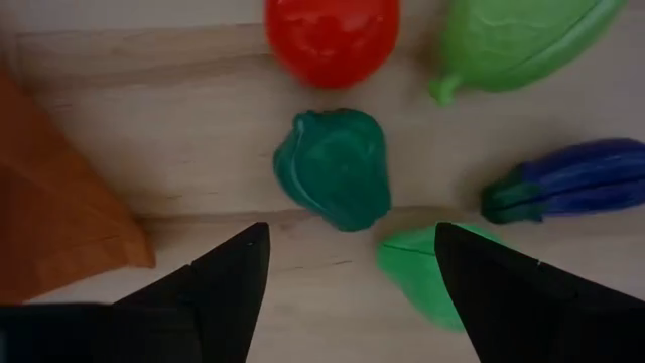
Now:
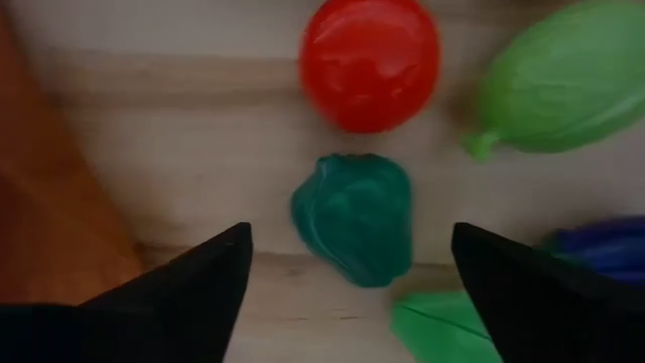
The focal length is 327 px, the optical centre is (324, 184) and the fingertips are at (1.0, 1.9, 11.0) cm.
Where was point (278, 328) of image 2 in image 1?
[278, 278]
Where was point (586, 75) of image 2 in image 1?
[532, 13]
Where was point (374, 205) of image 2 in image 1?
[349, 154]
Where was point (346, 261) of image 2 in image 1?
[332, 210]
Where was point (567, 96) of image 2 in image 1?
[518, 34]
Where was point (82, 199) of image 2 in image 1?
[74, 177]
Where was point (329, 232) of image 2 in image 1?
[312, 185]
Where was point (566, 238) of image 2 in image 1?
[527, 169]
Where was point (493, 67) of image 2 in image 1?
[451, 12]
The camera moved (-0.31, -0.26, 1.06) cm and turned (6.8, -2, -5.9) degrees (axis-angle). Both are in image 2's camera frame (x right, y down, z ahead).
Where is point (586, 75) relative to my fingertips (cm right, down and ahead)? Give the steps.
Match in image 1: (532, 13)
Lens distortion: small
With the camera's turn undone = (532, 13) rotated by (-6.8, 2, 5.9) degrees = (552, 78)
Shift in x = 552 − 586 = -34 px
Pixels from centre = 552 − 324 = 228 px
Depth = (focal length × move right − pixels from centre × move ahead) / shift = (327 × (-0.31) − 228 × 1.06) / (-34) = (-101.37 − 241.68) / (-34) = -343.05 / (-34) = 10.1 cm
Right of the camera = (x − centre x) × depth / focal length = (586 − 324) × 10.1 / 327 = 8.1 cm
Down from the camera = (y − centre y) × depth / focal length = (75 − 184) × 10.1 / 327 = -3.4 cm
Offset = (right, down, depth) − fingertips = (8.1, -3.4, 10.1) − (1.0, 1.9, 11.0) = (7.1, -5.3, -0.9) cm
Is that point where the fingertips would close? no
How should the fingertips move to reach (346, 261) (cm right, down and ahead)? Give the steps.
Match in image 1: (332, 210)
Lens distortion: small, but the parallax is too slight for a reliable depth
Depth ≈ 12.6 cm
Right of the camera = (x − centre x) × depth / focal length = (346 − 324) × 12.6 / 327 = 0.8 cm
Down from the camera = (y − centre y) × depth / focal length = (261 − 184) × 12.6 / 327 = 3.0 cm
Offset = (right, down, depth) − fingertips = (0.8, 3.0, 12.6) − (1.0, 1.9, 11.0) = (-0.2, 1.1, 1.6) cm
Is that point where the fingertips would close? maybe
